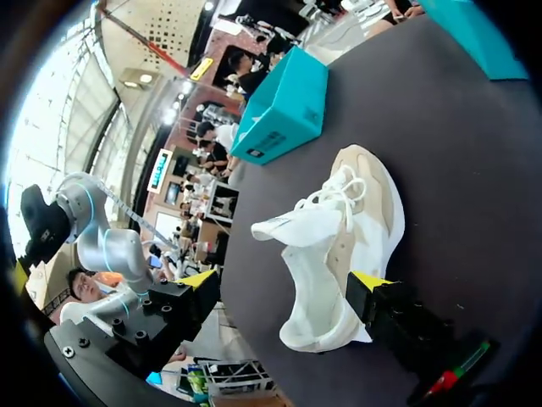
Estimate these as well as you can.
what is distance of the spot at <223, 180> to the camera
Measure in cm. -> Maybe 262.9 cm.
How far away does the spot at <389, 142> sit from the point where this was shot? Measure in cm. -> It's about 23.6 cm away.
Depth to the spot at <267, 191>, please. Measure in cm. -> It's 60.0 cm away.
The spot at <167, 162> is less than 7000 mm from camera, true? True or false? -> true
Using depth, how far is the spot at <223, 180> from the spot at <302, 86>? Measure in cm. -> 245.8 cm
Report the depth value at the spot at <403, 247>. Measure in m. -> 0.188 m, roughly.
